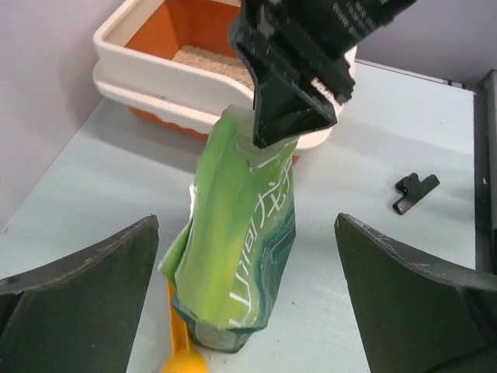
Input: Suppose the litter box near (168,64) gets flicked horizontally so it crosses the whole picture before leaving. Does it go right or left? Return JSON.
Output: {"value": "right"}
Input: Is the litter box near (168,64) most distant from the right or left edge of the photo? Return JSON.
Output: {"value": "right"}
